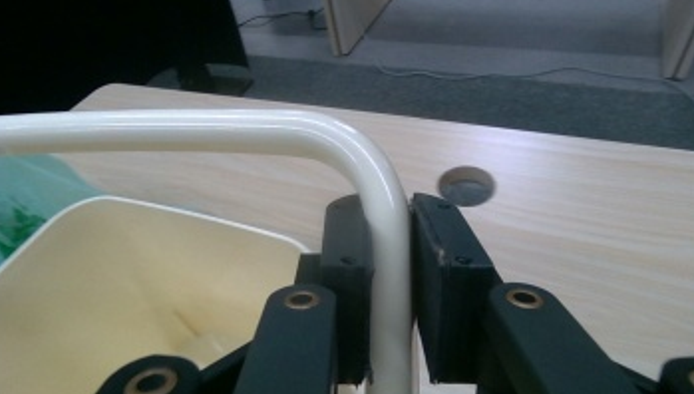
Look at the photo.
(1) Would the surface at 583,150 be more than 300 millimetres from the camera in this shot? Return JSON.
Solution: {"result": true}
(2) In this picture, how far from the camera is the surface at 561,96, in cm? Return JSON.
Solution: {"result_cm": 144.9}
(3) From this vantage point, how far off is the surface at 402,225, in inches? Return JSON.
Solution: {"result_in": 3.6}
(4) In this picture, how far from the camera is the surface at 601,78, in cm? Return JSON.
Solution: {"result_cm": 148.3}
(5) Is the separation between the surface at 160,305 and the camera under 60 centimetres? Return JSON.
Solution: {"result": true}
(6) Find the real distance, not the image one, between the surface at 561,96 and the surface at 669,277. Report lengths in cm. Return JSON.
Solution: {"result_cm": 131.8}
